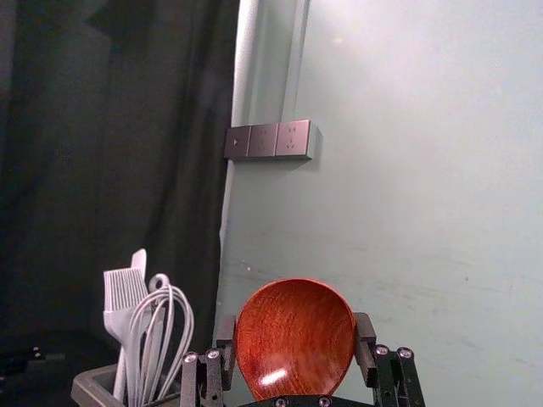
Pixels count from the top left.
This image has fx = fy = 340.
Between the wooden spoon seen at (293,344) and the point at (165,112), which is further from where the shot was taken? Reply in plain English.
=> The point at (165,112) sits farther back.
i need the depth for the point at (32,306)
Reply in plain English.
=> Close to 70.6 centimeters.
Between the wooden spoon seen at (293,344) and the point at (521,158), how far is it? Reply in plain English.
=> Estimated: 62.5 centimeters.
